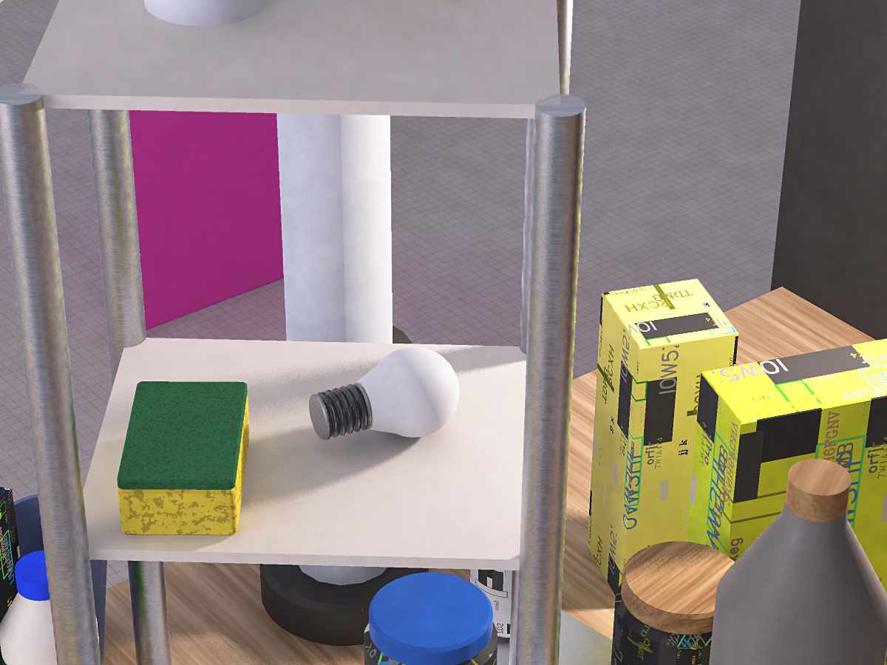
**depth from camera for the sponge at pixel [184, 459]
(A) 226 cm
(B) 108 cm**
B

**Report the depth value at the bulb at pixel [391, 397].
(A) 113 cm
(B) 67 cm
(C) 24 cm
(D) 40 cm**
A

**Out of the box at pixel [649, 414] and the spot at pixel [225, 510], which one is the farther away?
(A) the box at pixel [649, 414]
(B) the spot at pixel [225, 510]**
A

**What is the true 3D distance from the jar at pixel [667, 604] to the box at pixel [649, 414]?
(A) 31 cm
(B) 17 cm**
B

